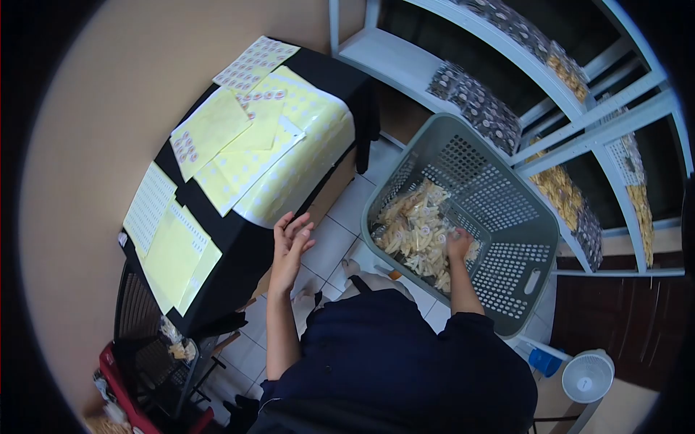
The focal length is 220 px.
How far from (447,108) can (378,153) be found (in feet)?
1.742

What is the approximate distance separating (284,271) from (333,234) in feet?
3.010

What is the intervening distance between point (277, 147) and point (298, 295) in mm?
867

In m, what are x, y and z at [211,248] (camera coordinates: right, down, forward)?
(-0.309, 0.041, 0.391)

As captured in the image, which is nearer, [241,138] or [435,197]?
[241,138]

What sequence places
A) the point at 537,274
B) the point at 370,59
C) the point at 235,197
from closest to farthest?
the point at 235,197 → the point at 537,274 → the point at 370,59

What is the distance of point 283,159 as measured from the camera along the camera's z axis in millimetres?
418

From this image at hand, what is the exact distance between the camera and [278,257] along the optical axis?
1.062ft

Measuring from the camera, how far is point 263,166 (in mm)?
409

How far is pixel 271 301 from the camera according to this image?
1.004ft

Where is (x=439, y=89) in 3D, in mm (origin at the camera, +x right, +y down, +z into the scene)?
(318, -555, 727)

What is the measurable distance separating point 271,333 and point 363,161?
32.17 inches

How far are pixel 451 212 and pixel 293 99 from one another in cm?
68.4

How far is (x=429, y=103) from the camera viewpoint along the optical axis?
746 millimetres

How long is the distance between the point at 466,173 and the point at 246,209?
665 mm

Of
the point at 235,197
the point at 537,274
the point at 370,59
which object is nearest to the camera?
the point at 235,197

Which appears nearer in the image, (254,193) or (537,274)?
(254,193)

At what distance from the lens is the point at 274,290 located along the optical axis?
0.308 meters

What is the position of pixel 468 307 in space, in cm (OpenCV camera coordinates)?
(20.3, 14.8, 36.4)

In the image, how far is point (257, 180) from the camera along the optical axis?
407mm

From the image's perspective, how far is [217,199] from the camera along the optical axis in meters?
0.398

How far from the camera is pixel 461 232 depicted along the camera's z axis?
0.582 m
